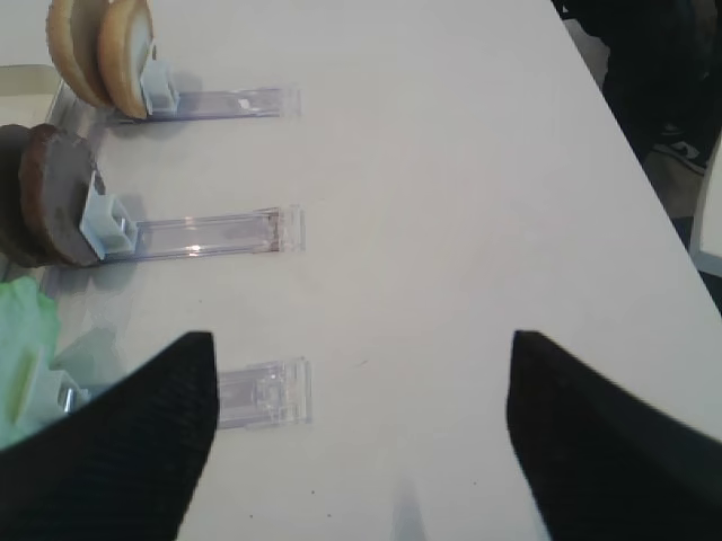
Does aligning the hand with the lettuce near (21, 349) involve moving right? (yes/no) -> no
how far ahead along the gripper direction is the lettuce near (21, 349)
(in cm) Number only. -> 14.6
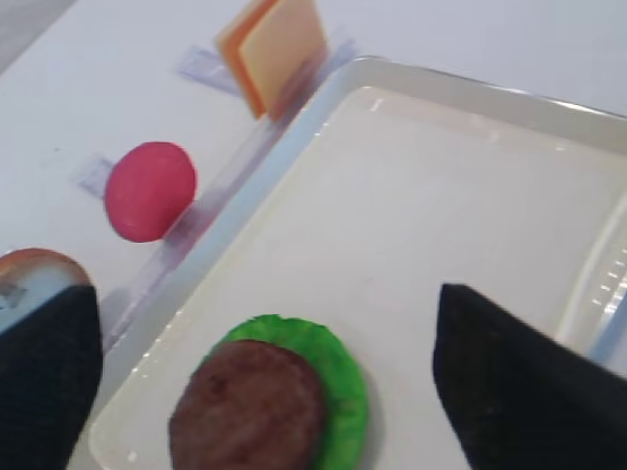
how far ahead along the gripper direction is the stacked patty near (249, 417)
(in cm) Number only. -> 14.3
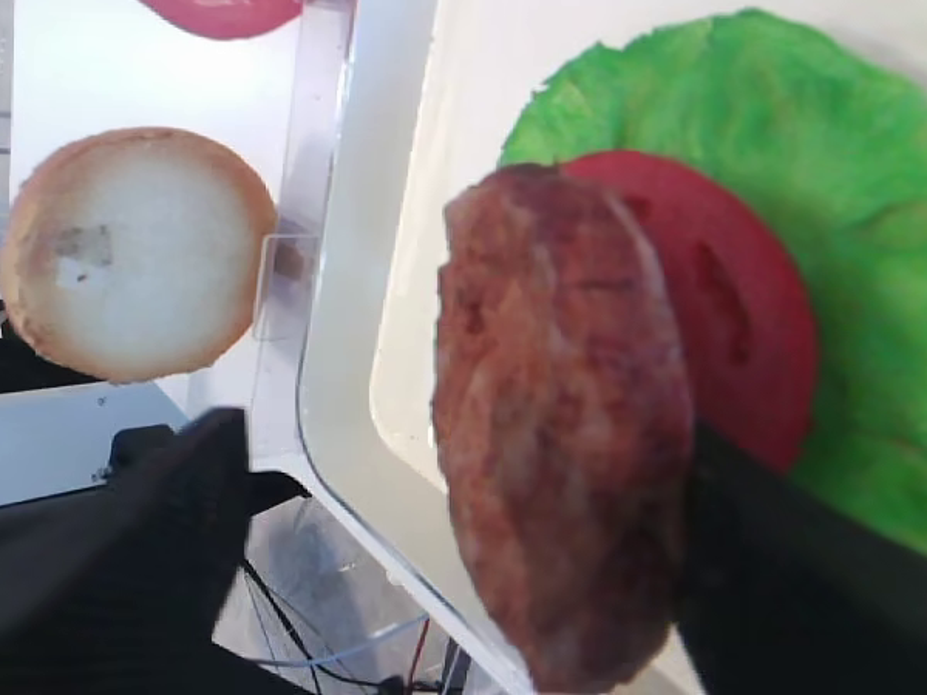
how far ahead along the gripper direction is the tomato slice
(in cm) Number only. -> 1.8
